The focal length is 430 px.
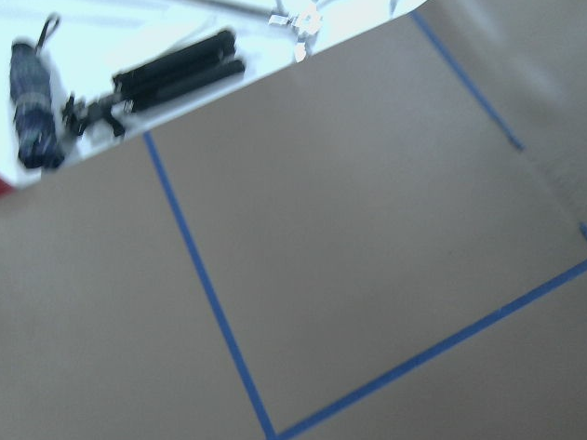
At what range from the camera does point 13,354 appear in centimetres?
47.9

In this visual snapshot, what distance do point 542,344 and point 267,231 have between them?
0.32 metres

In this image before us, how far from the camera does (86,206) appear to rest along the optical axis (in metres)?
0.54

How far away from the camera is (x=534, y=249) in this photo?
478 mm

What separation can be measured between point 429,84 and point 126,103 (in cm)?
44.5

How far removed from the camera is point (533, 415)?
1.378 ft

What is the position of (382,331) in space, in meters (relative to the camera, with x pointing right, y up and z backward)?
(0.095, -0.119, -0.459)

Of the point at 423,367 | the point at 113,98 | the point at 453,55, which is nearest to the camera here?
the point at 423,367

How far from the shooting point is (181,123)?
0.57 meters

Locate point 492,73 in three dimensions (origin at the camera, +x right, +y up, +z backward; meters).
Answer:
(0.259, 0.191, -0.563)

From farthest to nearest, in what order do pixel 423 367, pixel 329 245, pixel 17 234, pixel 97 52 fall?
pixel 97 52 > pixel 17 234 > pixel 329 245 > pixel 423 367

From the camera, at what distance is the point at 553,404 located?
422 mm

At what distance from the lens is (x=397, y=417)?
0.43 meters

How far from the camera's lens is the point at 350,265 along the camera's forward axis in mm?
487

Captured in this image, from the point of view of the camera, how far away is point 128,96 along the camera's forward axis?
662 millimetres

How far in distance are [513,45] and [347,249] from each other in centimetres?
36.2

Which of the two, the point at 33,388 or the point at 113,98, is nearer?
the point at 33,388

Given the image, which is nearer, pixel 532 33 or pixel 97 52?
pixel 532 33

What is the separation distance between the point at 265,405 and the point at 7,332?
12.03 inches

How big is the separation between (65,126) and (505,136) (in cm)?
61.6

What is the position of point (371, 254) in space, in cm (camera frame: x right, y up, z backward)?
(8.9, -3.9, -49.0)

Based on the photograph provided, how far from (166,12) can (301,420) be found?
70.1cm

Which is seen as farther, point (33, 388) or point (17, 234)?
point (17, 234)
